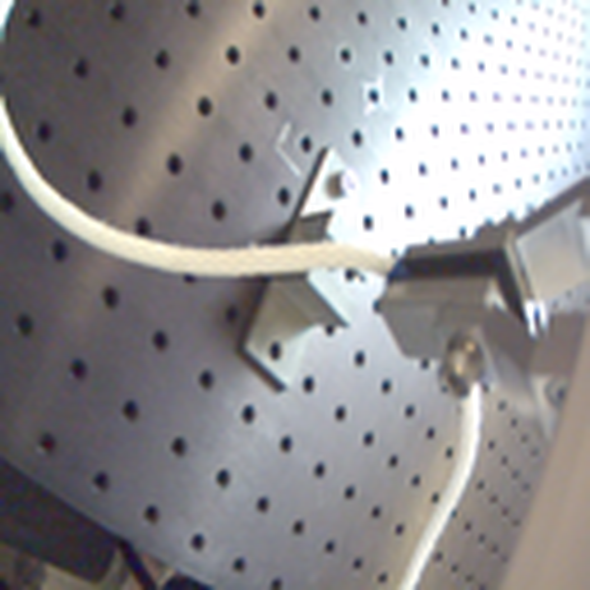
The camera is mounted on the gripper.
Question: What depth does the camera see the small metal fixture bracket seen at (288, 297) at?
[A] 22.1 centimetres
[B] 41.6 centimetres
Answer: [A] 22.1 centimetres

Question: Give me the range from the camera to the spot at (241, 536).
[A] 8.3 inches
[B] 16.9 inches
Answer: [A] 8.3 inches

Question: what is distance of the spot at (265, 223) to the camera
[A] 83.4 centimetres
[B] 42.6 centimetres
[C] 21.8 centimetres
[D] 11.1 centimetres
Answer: [C] 21.8 centimetres

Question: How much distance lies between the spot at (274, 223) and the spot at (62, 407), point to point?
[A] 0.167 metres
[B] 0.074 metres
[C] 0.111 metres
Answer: [C] 0.111 metres

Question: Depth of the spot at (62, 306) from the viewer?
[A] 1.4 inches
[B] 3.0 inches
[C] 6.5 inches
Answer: [C] 6.5 inches

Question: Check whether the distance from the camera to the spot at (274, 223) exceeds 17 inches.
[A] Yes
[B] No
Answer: [B] No

